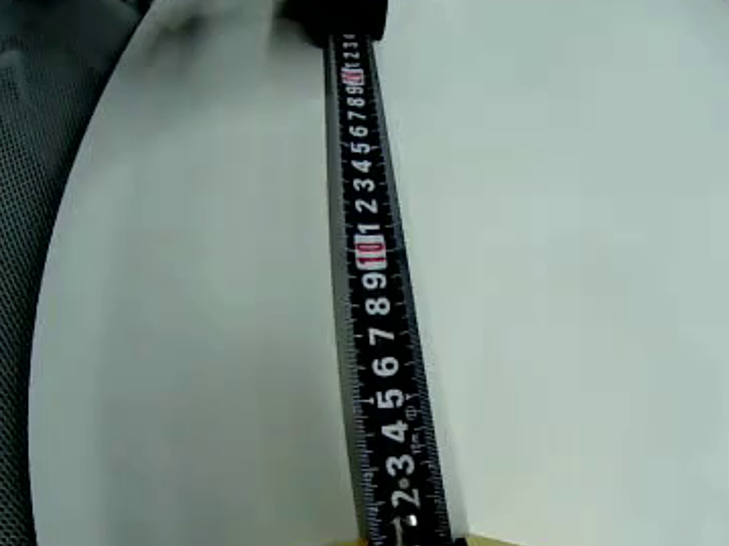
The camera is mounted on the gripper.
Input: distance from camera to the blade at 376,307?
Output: 0.134 meters
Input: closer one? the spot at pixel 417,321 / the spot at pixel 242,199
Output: the spot at pixel 417,321
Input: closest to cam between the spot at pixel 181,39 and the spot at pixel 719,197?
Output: the spot at pixel 719,197
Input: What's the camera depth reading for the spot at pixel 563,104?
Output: 0.190 meters
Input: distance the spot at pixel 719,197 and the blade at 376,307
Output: 0.185 meters
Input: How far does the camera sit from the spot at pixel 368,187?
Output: 0.155 meters
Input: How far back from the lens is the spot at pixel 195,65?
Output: 0.229 meters
